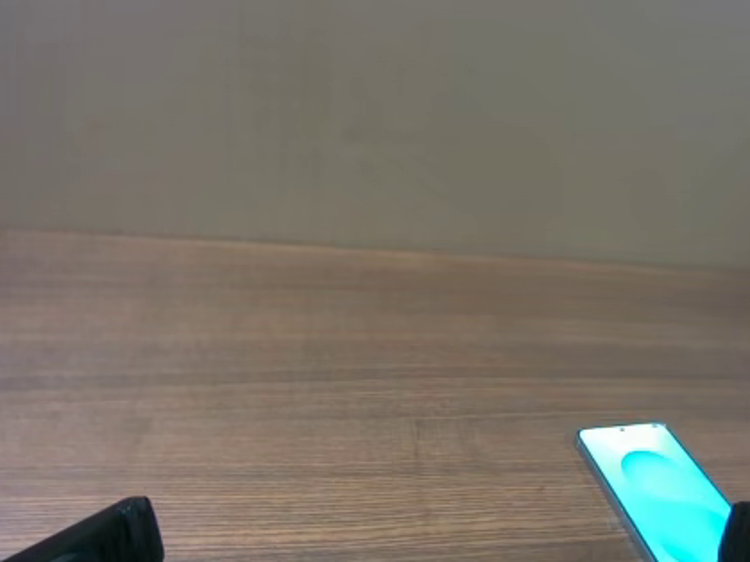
How far sideways must you move the gripper to be aligned with the phone, in millimetres? Return JSON. Positive means right. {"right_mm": 131}
tcp to the phone along the approach axis, how far
(Unit: millimetres) Return JSON. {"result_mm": 184}
